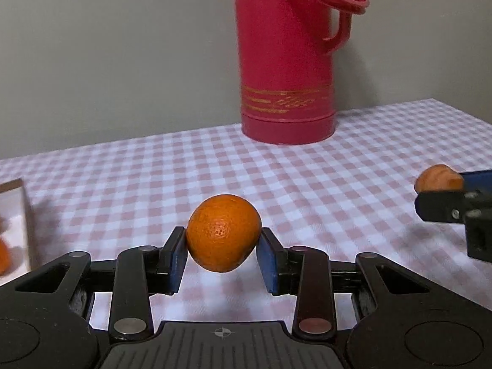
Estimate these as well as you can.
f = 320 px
If a printed copy of the photo were rotated by 180 degrees once, where would the shallow box @ column 27, row 230 be, right or left?
Right.
To get the shallow box @ column 27, row 230 out of the picture by the longest sideways route, do I slide it left or right?
Right.
